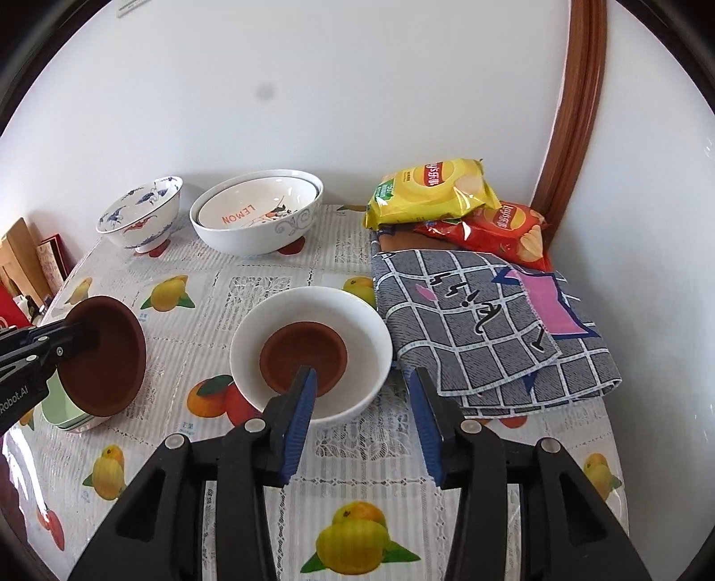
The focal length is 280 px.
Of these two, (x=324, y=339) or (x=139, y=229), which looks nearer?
(x=324, y=339)

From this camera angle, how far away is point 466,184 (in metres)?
0.310

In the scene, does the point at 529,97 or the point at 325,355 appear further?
the point at 529,97

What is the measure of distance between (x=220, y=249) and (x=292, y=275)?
0.337 feet

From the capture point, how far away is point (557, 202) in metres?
0.424

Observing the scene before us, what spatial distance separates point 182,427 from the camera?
0.638 ft

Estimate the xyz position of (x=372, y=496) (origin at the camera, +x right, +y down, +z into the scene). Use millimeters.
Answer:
(7, 148, 176)

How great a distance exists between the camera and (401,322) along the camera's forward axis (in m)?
0.224

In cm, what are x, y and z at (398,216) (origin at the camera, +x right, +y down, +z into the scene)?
(4.8, -11.9, 35.6)

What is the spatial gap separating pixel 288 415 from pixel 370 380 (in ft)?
0.381

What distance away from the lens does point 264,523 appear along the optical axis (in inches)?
1.80

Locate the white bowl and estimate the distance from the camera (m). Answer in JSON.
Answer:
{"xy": [376, 322], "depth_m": 0.220}

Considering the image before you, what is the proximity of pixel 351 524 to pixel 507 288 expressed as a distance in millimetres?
275

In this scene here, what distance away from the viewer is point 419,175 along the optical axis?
356mm

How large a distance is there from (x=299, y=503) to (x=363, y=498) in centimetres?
5.0

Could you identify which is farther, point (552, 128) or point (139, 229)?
point (552, 128)

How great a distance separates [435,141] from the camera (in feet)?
1.320

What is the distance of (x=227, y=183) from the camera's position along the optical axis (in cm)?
38.4
